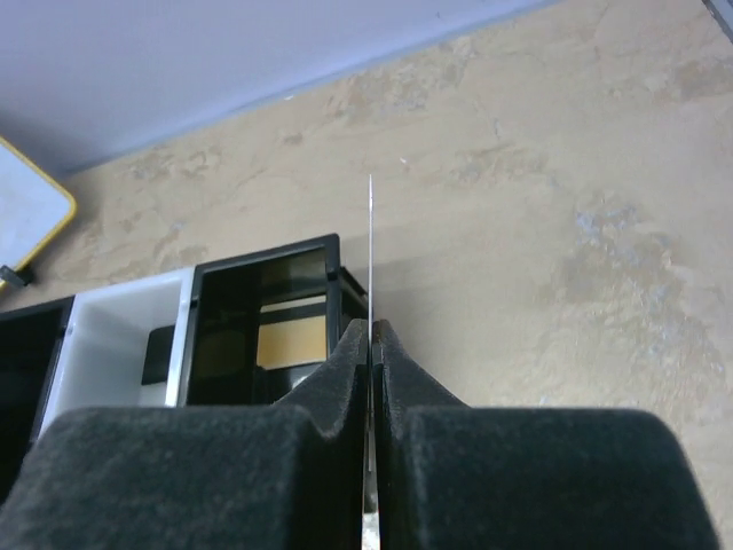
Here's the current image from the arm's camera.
Quick one: depth of the spot at (330, 32)? Measure in millimetres.
491 mm

distance from camera to the spot at (9, 175)? Measure in millimetres.
515 mm

Which of these is closer to the viewer: the spot at (139, 383) or the spot at (179, 322)?
the spot at (179, 322)

